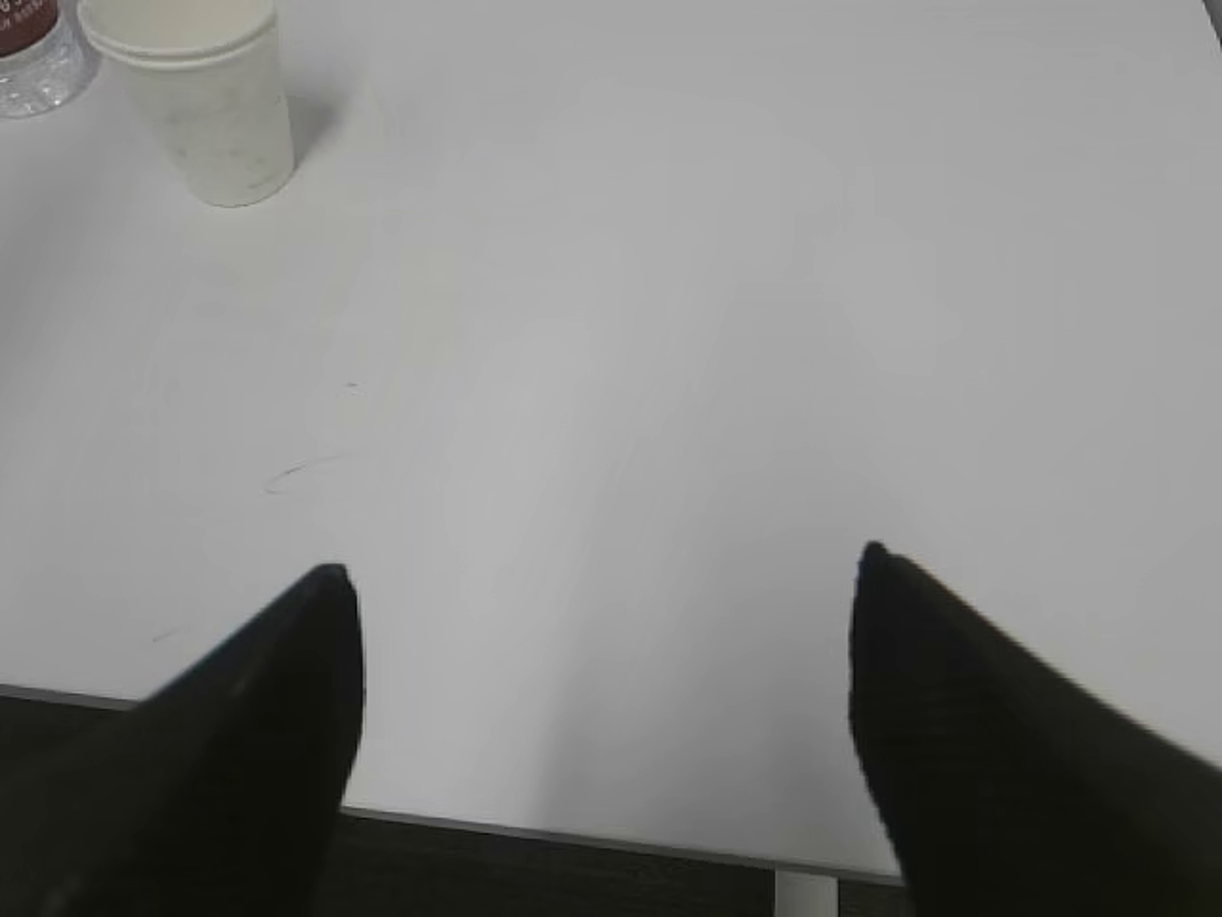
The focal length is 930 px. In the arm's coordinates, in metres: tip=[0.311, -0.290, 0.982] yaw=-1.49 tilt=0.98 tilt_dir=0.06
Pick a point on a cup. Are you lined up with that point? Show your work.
Cup: at (197, 62)
Going straight down, the gripper lands at: (586, 858)
Offset right in the image: about -0.159 m
Offset up in the image: about 0.294 m
Image right, in the arm's axes = (cos(yaw), sin(yaw)) = (cos(-1.49), sin(-1.49)) = (0.081, -0.997)
Image up, in the arm's axes = (-sin(yaw), cos(yaw)) = (0.997, 0.081)
Move = offset right * image right + offset up * image up = -0.159 * (0.081, -0.997) + 0.294 * (0.997, 0.081) = (0.280, 0.182) m
New position = tip + move = (0.311, -0.290) + (0.280, 0.182) = (0.591, -0.108) m
Distance to move = sqrt(0.280^2 + 0.182^2) = 0.334 m
Lined up (within 0.02 m)? 0.334 >= 0.02, so no
